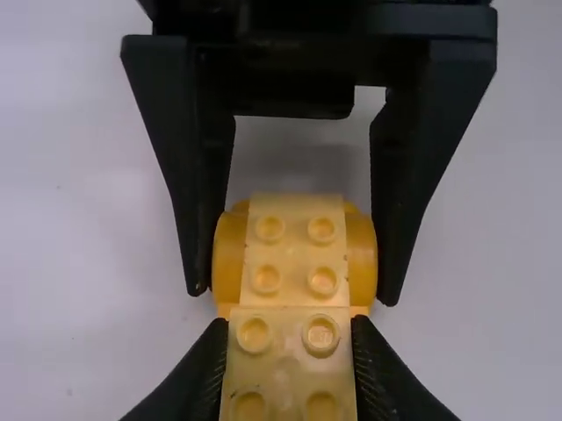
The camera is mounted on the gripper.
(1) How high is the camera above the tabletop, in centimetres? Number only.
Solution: 13.8
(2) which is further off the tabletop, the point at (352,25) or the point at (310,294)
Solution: point at (352,25)
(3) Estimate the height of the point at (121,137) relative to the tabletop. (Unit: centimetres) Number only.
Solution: 0.0
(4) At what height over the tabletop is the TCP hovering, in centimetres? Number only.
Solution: 3.8
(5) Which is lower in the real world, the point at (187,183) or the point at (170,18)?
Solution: point at (187,183)
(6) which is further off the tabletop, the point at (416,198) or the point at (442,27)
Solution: point at (442,27)
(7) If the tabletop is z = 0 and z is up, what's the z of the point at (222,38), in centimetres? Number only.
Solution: 7.7
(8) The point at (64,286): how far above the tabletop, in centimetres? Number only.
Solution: 0.0
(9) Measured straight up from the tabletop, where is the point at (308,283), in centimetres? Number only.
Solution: 4.2
